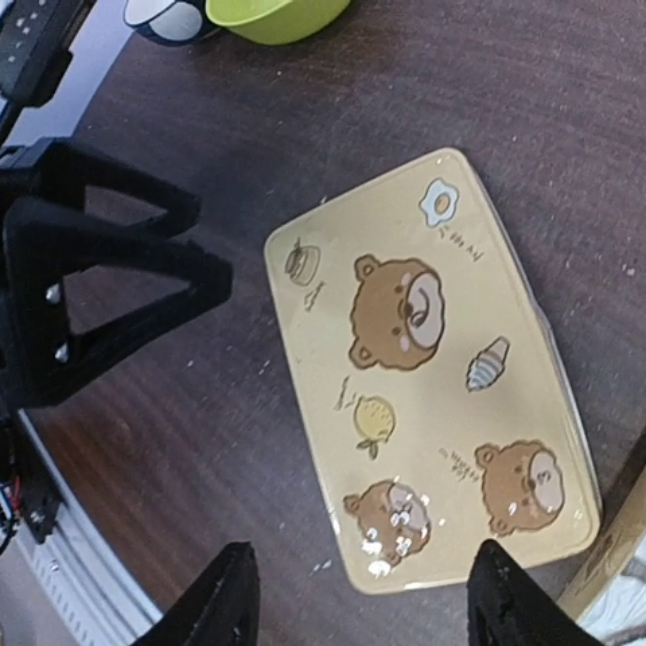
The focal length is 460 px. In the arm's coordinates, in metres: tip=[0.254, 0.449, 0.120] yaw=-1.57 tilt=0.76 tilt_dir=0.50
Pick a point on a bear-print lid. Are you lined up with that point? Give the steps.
Bear-print lid: pixel (444, 431)
Going straight down, the gripper lands at: (456, 498)
Offset right in the image ≈ -0.004 m
Offset up in the image ≈ 0.029 m
Image right, in the arm's axes = (cos(yaw), sin(yaw)) = (cos(-1.57), sin(-1.57)) = (0.001, -1.000)
Image up, in the arm's axes = (-sin(yaw), cos(yaw)) = (1.000, 0.001)
Move = offset right × image right + offset up × image up = -0.004 × (0.001, -1.000) + 0.029 × (1.000, 0.001) = (0.029, 0.004) m
Target = tip + move = (0.254, 0.449) + (0.029, 0.004) = (0.283, 0.453) m
Distance to move = √(0.029² + 0.004²) = 0.029 m
Lined up (within 0.02 m)? 0.029 ≥ 0.02, so no
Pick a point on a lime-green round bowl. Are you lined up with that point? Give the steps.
Lime-green round bowl: pixel (261, 20)
Going straight down, the gripper lands at: (456, 498)
Offset right in the image ≈ -0.083 m
Offset up in the image ≈ 0.262 m
Image right, in the arm's axes = (cos(yaw), sin(yaw)) = (cos(-1.57), sin(-1.57)) = (0.001, -1.000)
Image up, in the arm's axes = (-sin(yaw), cos(yaw)) = (1.000, 0.001)
Move = offset right × image right + offset up × image up = -0.083 × (0.001, -1.000) + 0.262 × (1.000, 0.001) = (0.262, 0.083) m
Target = tip + move = (0.254, 0.449) + (0.262, 0.083) = (0.516, 0.532) m
Distance to move = √(0.262² + 0.083²) = 0.275 m
Lined up (within 0.02 m)? 0.275 ≥ 0.02, so no
